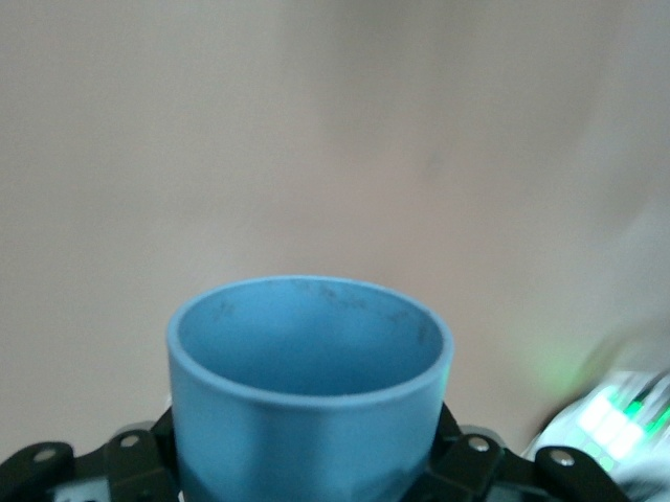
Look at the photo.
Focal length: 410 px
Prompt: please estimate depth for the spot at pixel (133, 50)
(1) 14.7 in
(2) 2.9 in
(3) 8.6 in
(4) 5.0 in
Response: 1

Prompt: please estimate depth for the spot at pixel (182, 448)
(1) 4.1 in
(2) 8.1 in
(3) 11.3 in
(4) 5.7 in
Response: 1

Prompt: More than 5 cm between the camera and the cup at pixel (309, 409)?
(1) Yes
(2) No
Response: 1

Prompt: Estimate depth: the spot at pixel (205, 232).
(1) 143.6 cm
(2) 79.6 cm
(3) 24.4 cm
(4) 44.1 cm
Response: 4

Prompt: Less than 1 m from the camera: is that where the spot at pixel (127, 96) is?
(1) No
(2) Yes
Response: 2

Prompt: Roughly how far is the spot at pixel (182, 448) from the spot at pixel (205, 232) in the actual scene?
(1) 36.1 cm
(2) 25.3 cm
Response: 1

